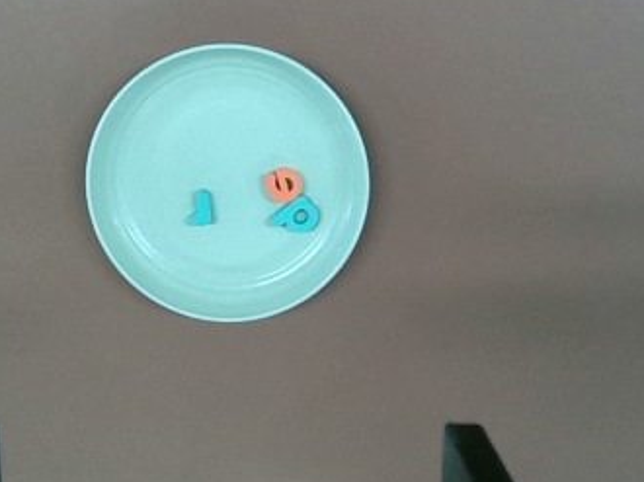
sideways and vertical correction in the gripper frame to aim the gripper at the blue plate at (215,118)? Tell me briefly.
Move 3.0 centimetres left and 4.9 centimetres up.

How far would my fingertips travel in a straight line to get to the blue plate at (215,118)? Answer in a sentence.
The blue plate at (215,118) is located 39.2 centimetres from the end effector's fingertips.

